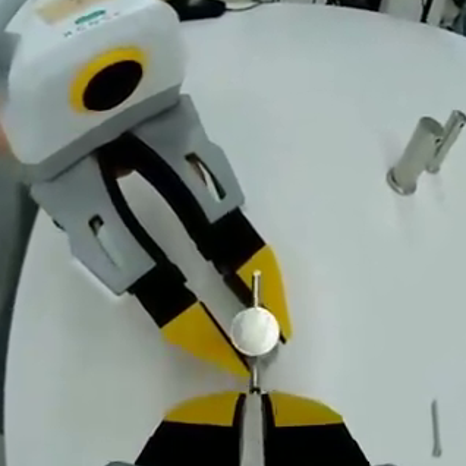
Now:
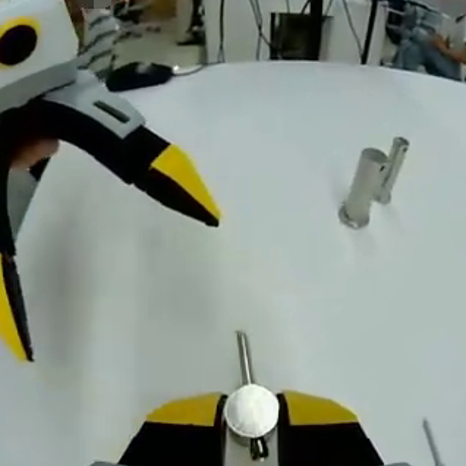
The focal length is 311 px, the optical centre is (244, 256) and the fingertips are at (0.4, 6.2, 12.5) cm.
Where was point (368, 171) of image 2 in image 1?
[423, 140]
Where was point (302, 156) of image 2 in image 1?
[356, 110]
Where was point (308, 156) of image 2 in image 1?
[362, 111]
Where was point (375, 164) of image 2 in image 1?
[431, 136]
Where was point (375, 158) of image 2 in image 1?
[432, 130]
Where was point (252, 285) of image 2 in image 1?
[290, 239]
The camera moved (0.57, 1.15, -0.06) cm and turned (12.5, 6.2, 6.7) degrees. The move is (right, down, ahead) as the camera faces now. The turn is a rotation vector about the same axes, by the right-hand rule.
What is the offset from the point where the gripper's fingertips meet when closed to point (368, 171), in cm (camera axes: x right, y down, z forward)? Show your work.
In image 1: (423, 140)
Lens distortion: too large to triangulate
Depth by eye ≈ 19.5 cm
Right of the camera ≈ 8.5 cm
Down from the camera ≈ -5.8 cm
Offset = (right, down, depth) - fingertips = (8.5, -5.8, 19.5) - (0.4, 6.2, 12.5) = (8.1, -12.0, 7.0) cm
Would closing now pinch that exact spot? no
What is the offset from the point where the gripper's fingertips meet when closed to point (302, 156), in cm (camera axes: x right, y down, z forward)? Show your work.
In image 1: (356, 110)
Lens distortion: too large to triangulate
Depth by eye ≈ 29.2 cm
Right of the camera ≈ 5.8 cm
Down from the camera ≈ -9.9 cm
Offset = (right, down, depth) - fingertips = (5.8, -9.9, 29.2) - (0.4, 6.2, 12.5) = (5.4, -16.1, 16.7) cm
Would closing now pinch that exact spot? no
